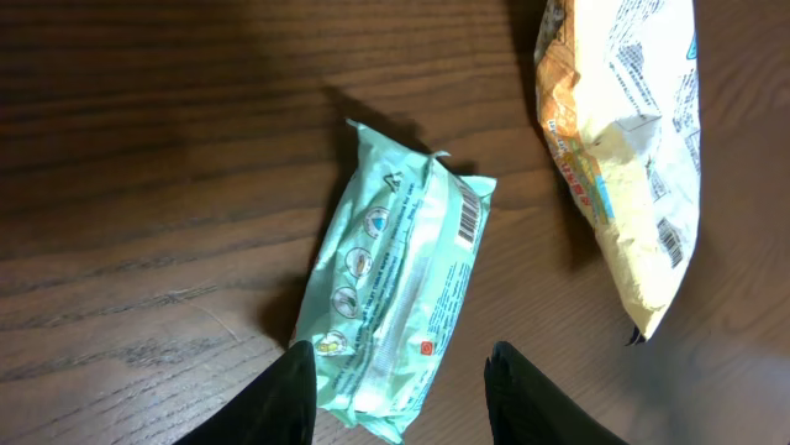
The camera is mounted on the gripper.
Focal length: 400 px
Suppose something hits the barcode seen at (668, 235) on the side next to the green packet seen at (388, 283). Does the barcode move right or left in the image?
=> right
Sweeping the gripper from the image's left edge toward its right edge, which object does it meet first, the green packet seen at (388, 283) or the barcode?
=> the green packet
